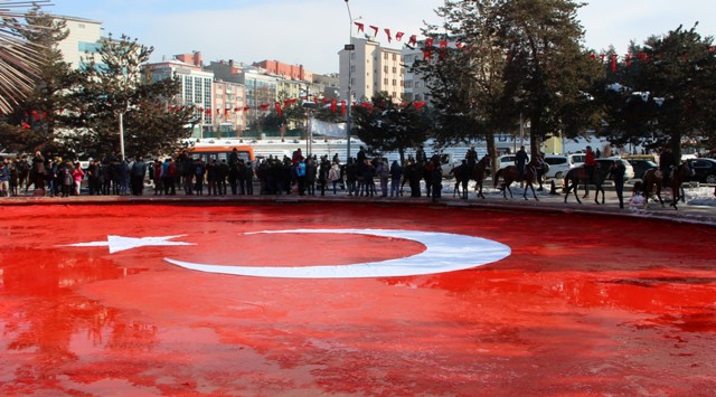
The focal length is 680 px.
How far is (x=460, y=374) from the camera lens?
213 inches

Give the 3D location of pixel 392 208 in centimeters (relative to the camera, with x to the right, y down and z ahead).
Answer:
(110, 32, 2178)

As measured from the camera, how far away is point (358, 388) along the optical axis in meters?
5.09

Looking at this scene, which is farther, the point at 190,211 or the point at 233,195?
the point at 233,195

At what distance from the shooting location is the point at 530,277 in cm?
955

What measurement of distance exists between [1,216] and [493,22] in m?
25.2

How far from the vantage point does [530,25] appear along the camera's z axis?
1286 inches

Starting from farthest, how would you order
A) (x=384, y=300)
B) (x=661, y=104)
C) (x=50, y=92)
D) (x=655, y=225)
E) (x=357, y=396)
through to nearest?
(x=50, y=92), (x=661, y=104), (x=655, y=225), (x=384, y=300), (x=357, y=396)

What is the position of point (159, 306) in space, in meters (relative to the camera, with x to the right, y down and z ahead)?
(-2.31, 1.26, 7.88)

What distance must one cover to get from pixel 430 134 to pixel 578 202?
2337 centimetres

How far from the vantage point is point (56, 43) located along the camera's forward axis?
172 ft

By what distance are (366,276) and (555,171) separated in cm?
2986

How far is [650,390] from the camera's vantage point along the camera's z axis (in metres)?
5.02

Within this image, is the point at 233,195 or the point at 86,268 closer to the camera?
the point at 86,268

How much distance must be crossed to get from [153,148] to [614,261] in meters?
30.0

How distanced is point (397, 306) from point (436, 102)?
1381 inches

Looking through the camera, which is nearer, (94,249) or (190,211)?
(94,249)

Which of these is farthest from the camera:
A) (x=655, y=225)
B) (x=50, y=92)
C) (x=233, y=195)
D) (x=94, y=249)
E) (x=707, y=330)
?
(x=50, y=92)

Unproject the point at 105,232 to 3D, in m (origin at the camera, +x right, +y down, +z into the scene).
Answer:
(-5.85, 0.78, 15.73)

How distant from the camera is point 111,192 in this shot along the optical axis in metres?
31.4

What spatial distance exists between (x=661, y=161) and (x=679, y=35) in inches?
653

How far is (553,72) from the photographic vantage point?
32.1m

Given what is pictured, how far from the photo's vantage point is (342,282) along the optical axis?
9305 millimetres
